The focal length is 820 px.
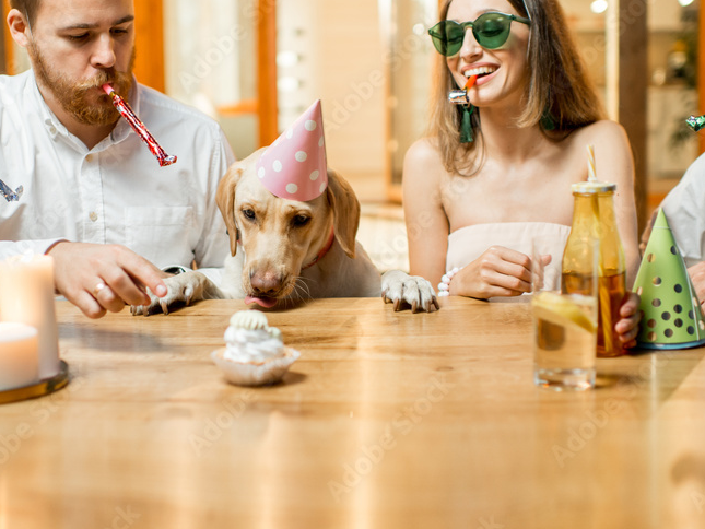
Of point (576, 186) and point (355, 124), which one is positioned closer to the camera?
point (576, 186)

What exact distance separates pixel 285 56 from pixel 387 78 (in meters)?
2.61

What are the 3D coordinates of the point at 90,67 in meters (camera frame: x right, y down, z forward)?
(-0.65, -0.49, 2.00)

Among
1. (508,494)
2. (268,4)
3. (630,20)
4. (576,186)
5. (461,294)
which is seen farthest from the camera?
(268,4)

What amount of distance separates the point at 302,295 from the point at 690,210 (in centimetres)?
100

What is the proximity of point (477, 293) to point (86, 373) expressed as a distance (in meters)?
0.86

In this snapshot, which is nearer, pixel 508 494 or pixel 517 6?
pixel 508 494

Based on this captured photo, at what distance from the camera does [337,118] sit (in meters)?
11.8

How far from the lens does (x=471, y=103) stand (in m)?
2.20

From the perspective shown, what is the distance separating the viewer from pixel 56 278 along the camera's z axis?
137 centimetres

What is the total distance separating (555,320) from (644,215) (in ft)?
16.6

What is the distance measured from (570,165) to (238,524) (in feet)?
5.40

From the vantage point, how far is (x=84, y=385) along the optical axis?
1.13m

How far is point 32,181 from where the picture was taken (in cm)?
211

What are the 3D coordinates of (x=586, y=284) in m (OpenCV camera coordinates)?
(0.31, 0.03, 1.10)

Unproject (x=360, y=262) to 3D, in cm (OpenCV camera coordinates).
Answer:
(2, 0, 212)

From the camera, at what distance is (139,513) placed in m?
0.88

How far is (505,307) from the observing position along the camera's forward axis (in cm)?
163

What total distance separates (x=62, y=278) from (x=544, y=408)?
0.80m

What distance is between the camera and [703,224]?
2112mm

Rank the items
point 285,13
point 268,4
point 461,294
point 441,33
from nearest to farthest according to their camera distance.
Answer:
1. point 461,294
2. point 441,33
3. point 268,4
4. point 285,13

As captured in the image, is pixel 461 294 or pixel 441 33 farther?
pixel 441 33

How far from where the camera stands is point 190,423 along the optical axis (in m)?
0.99
